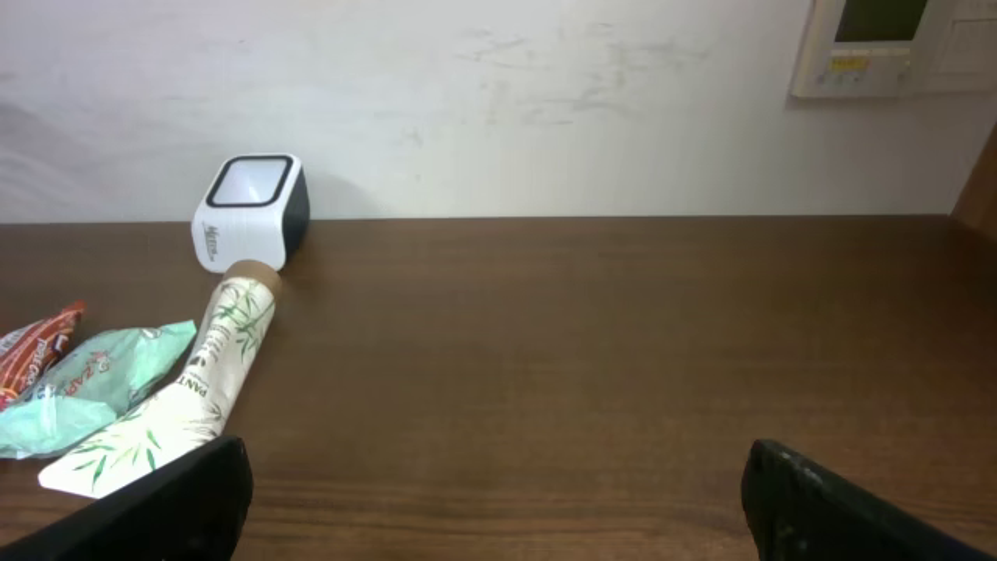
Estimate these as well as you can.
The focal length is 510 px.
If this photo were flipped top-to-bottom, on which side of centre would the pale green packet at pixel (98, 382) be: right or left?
Left.
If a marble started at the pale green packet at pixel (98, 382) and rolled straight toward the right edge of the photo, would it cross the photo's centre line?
Yes.
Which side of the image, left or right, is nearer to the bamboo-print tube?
Left.
